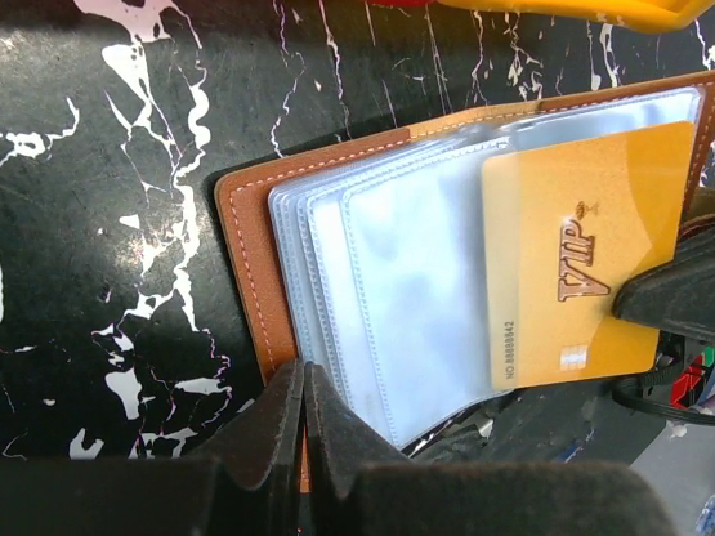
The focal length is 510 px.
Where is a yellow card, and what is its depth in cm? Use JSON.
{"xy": [582, 213], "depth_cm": 14.2}
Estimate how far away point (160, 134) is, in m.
0.116
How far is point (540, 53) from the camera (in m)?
0.182
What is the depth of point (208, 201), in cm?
12.6
